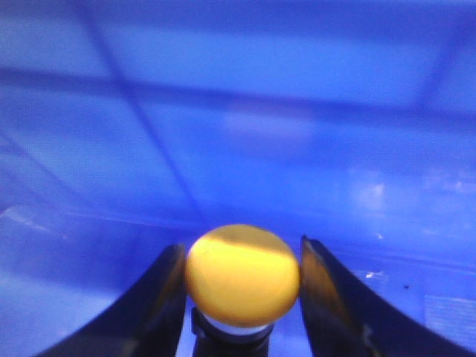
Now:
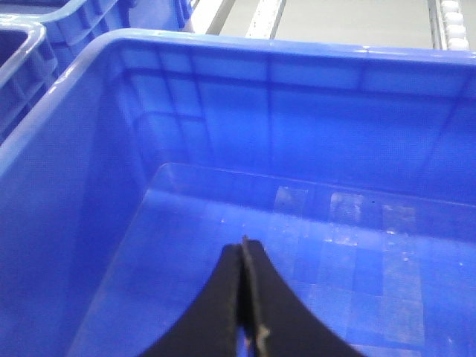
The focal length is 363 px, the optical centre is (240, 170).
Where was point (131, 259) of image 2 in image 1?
out of view
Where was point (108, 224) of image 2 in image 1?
out of view
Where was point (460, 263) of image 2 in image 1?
out of view
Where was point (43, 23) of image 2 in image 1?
out of view
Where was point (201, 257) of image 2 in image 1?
out of view
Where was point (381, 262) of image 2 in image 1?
out of view
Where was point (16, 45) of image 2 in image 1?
out of view
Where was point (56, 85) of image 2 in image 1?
out of view
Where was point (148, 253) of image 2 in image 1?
out of view
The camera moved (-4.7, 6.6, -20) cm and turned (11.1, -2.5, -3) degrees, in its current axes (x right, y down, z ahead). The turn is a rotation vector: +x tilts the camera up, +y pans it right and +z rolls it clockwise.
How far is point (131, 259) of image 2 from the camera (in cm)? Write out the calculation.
Same point in image 1: out of view, so can't triangulate
Depth ≈ 32.9 cm
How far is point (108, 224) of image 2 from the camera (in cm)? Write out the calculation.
Same point in image 1: out of view, so can't triangulate
Depth ≈ 31.5 cm
